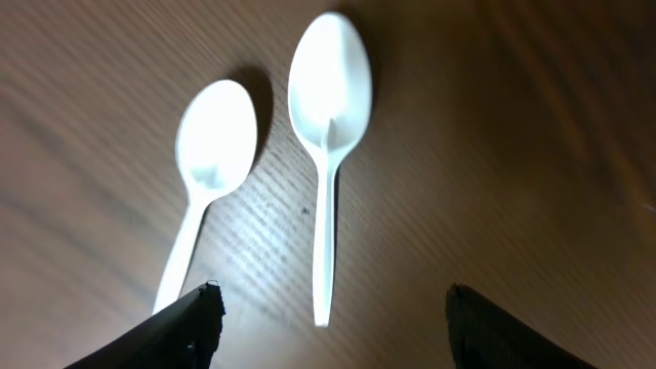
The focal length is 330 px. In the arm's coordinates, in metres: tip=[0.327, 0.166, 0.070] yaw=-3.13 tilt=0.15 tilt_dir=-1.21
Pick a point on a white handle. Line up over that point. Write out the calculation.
White handle: pixel (324, 226)
Spot straight below the gripper: (337, 202)
Offset right in the image ≈ -0.006 m
Offset up in the image ≈ -0.014 m
Image right, in the arm's axes = (cos(yaw), sin(yaw)) = (cos(-3.13), sin(-3.13)) = (-1.000, -0.012)
Image up, in the arm's axes = (-sin(yaw), cos(yaw)) = (0.012, -1.000)
Move = offset right × image right + offset up × image up = -0.006 × (-1.000, -0.012) + (-0.014) × (0.012, -1.000) = (0.006, 0.014) m
Goal = tip + move = (0.327, 0.166) + (0.006, 0.014) = (0.333, 0.180) m
Distance to move = √(0.006² + 0.014²) = 0.015 m
Lined up before the move (within 0.02 m)? 0.015 < 0.02, so yes
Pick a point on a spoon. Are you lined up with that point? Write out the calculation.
Spoon: pixel (329, 90)
Spot straight below the gripper: (337, 202)
Offset right in the image ≈ -0.003 m
Offset up in the image ≈ 0.055 m
Image right, in the arm's axes = (cos(yaw), sin(yaw)) = (cos(-3.13), sin(-3.13)) = (-1.000, -0.012)
Image up, in the arm's axes = (-sin(yaw), cos(yaw)) = (0.012, -1.000)
Move = offset right × image right + offset up × image up = -0.003 × (-1.000, -0.012) + 0.055 × (0.012, -1.000) = (0.004, -0.055) m
Goal = tip + move = (0.327, 0.166) + (0.004, -0.055) = (0.331, 0.111) m
Distance to move = √(0.004² + (-0.055)²) = 0.055 m
Lined up (within 0.02 m)? 0.055 ≥ 0.02, so no
